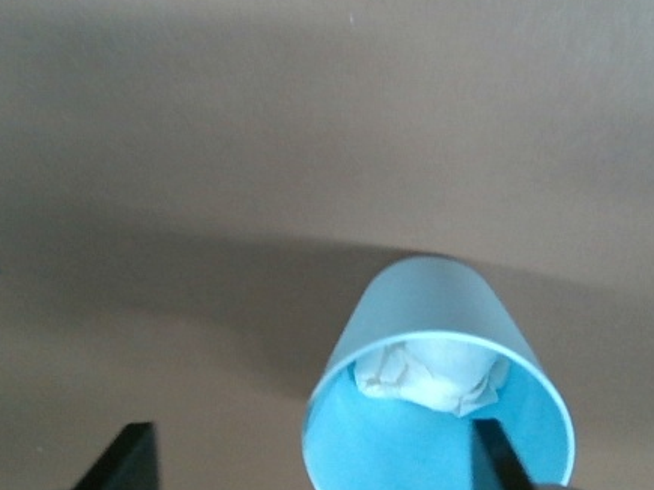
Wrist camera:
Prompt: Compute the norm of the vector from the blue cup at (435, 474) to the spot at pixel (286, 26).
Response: Roughly 16.5 centimetres.

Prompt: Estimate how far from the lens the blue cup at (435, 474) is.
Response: Roughly 19.9 centimetres.

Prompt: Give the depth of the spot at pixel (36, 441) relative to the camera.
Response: Roughly 29.2 centimetres.

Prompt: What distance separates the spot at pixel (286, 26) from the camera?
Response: Roughly 20.8 centimetres.

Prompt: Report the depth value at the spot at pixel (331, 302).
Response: Roughly 24.4 centimetres.

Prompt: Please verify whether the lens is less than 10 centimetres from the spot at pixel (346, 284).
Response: No.

